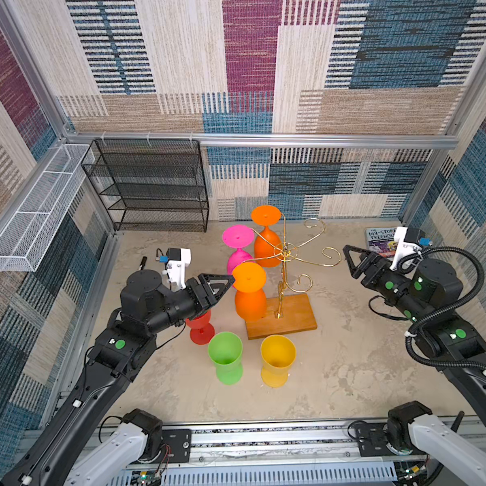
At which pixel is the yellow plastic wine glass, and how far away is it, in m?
(278, 352), 0.792 m
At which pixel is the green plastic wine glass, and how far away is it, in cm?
(225, 348), 79.3 cm
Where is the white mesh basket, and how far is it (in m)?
(23, 241), 0.720 m
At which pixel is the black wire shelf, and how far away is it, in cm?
(145, 185), 112.5 cm
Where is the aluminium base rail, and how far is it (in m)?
(311, 454), 0.741 m
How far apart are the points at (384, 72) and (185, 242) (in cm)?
83.4
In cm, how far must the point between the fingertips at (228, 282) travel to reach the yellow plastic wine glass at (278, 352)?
25.9
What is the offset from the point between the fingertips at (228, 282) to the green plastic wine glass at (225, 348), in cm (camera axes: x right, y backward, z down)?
-1.5, -12.4, 18.5
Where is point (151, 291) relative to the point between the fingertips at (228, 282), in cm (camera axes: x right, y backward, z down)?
-11.4, 17.1, -0.1
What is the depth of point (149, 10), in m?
0.714
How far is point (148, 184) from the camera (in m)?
1.119
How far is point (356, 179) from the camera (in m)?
1.140
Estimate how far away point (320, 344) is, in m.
0.917
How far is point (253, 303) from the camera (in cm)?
74.0
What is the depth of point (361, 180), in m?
1.143
